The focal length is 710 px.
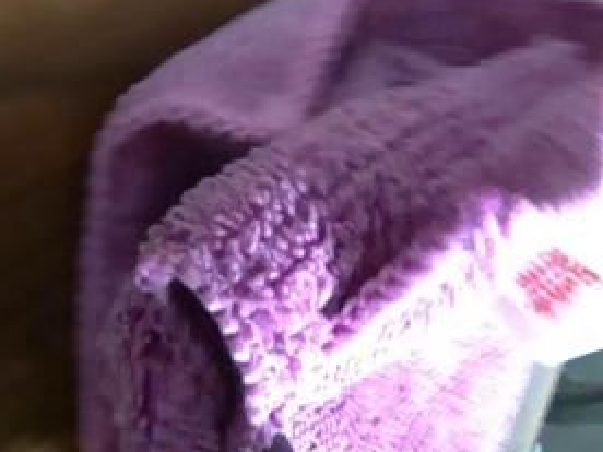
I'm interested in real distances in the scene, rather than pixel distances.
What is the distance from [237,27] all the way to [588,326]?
0.269 ft

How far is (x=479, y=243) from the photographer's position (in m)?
0.10

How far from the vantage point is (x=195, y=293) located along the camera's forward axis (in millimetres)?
78

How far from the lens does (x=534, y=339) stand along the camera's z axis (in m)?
0.14

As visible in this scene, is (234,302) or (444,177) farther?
(444,177)

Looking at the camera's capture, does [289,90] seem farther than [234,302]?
Yes

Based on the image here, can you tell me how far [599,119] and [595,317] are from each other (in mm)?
36

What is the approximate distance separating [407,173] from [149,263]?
0.04m

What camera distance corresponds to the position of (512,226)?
0.334 feet

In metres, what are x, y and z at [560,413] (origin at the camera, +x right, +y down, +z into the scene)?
(0.676, 0.497, 2.015)

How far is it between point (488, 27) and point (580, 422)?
210.7 centimetres

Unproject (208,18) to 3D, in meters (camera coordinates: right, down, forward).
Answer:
(-0.015, -0.034, 0.113)

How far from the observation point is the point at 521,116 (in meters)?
0.12

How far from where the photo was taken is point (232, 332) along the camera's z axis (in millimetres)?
79

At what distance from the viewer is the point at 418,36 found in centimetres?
13.8

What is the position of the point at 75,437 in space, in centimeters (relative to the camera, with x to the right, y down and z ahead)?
(-3.3, 3.1, 10.2)

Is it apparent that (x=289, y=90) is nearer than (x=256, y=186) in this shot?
No

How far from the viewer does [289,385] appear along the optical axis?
84 millimetres

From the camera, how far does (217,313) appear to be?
78 mm

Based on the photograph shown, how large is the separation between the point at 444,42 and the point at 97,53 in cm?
7.4
